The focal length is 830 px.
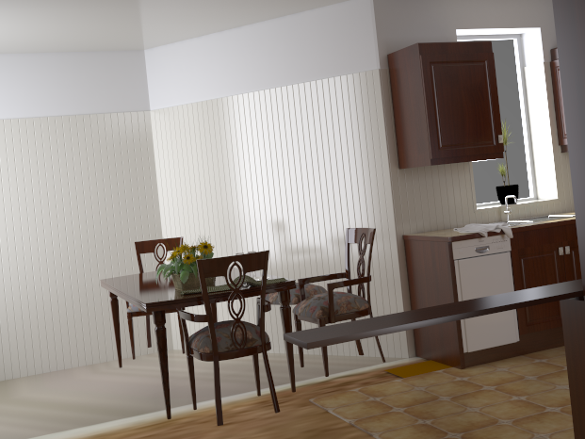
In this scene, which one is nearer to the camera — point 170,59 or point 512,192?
point 512,192

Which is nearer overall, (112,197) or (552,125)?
(552,125)

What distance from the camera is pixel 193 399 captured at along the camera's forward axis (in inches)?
163

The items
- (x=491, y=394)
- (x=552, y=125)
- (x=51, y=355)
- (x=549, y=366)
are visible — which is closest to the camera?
(x=491, y=394)

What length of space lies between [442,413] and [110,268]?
11.2ft

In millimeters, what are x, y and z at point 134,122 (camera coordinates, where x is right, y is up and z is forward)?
(-1272, 785, 6834)

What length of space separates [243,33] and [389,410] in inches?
123

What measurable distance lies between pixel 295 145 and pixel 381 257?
3.44 ft

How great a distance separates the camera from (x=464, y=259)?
507cm

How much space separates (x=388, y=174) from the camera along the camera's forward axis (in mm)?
5553

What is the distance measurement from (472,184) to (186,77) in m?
2.42

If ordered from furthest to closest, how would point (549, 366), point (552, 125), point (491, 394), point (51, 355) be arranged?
point (51, 355), point (552, 125), point (549, 366), point (491, 394)

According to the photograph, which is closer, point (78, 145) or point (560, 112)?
point (560, 112)

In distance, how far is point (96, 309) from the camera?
6749 millimetres

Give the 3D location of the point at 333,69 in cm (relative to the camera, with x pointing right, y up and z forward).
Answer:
(28, 105, 575)

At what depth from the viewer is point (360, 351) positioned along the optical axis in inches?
193

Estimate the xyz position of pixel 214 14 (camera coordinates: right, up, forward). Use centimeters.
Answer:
(-54, 141, 571)

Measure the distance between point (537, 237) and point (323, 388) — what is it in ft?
5.43

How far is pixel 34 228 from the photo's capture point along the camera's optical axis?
21.6 ft

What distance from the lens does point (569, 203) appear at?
6.06m

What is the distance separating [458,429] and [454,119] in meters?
2.06

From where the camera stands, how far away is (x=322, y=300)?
456cm

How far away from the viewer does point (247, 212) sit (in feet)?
20.8
